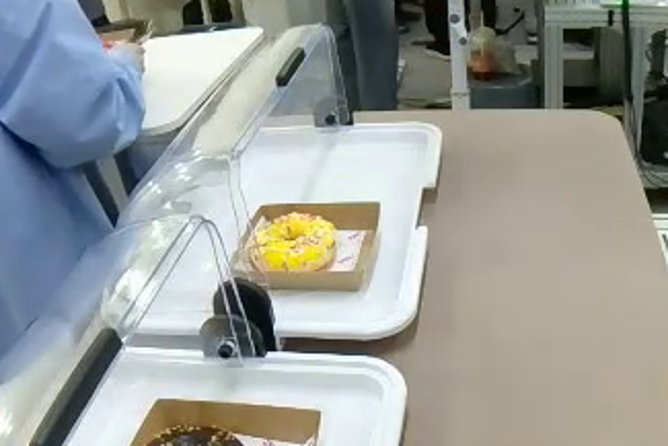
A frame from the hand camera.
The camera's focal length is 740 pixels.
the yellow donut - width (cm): 9
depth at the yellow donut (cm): 77
